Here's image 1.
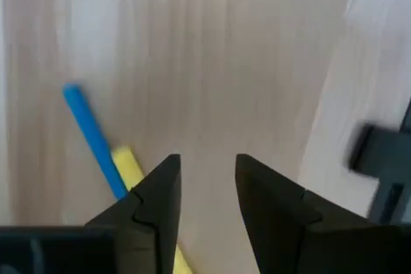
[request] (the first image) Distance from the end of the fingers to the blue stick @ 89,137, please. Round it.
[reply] 2 inches.
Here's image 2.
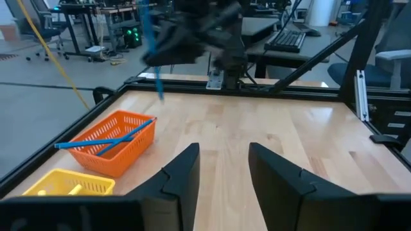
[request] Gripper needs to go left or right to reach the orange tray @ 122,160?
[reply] Left.
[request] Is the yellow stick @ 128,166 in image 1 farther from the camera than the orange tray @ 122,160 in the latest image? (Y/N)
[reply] N.
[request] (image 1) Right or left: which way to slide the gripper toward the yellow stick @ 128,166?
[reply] Left.
